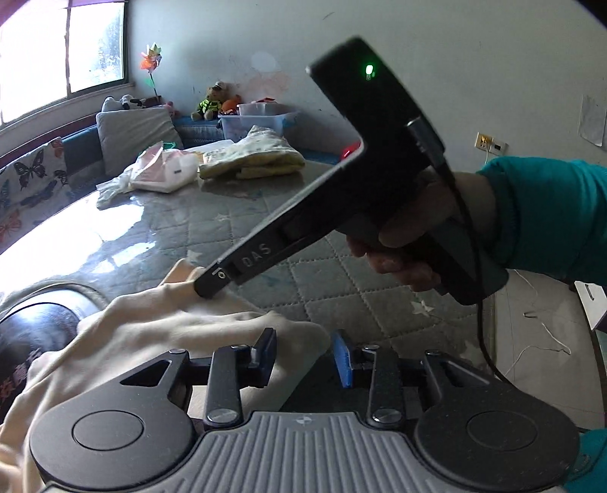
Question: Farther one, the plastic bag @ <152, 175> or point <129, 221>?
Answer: plastic bag @ <152, 175>

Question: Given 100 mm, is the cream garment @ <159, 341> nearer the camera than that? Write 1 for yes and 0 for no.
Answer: 0

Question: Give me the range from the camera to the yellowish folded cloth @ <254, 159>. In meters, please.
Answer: 0.455

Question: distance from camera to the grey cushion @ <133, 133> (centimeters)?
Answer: 147.9

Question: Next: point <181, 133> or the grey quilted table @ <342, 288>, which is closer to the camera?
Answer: grey quilted table @ <342, 288>

